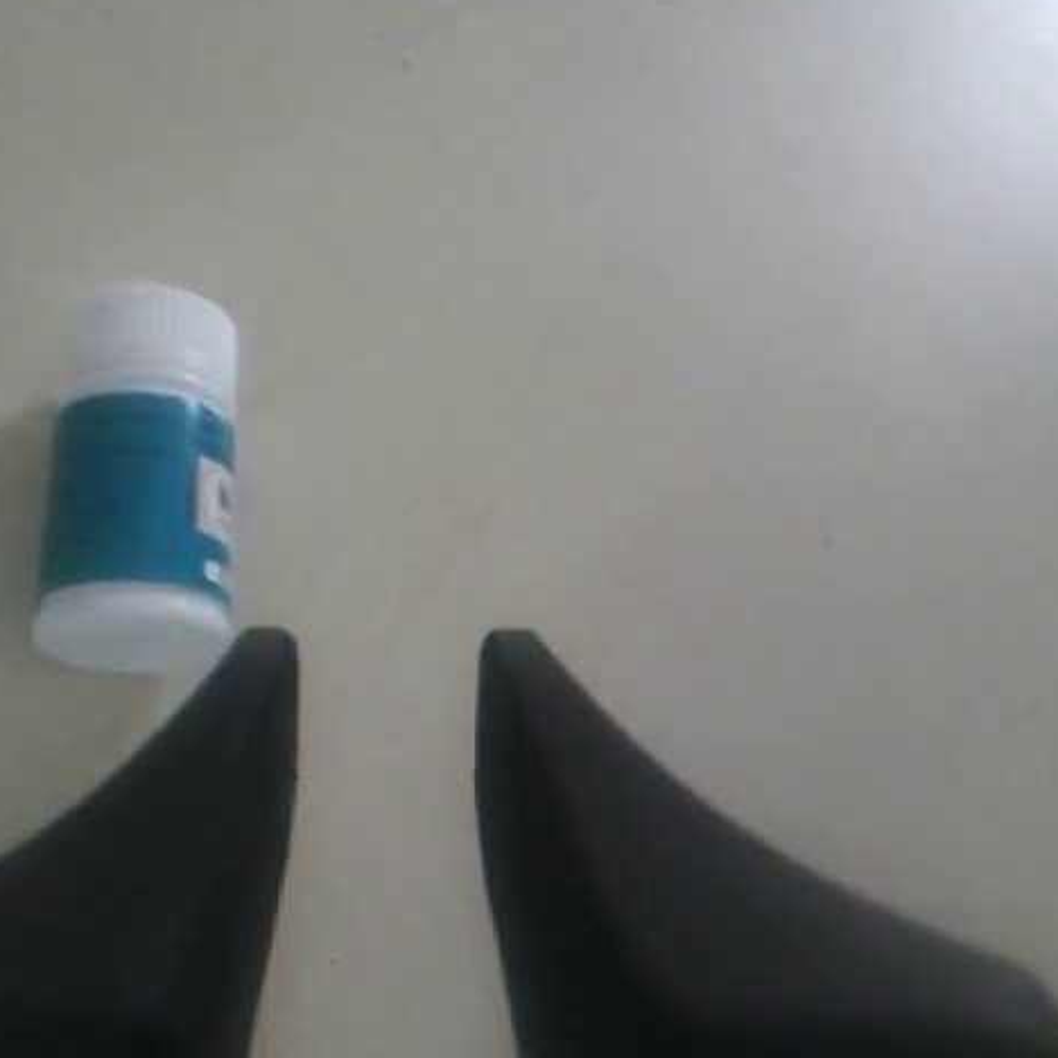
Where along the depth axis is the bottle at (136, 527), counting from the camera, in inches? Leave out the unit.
8.1
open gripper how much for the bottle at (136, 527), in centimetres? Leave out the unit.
3.3
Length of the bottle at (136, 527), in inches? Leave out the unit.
3.1
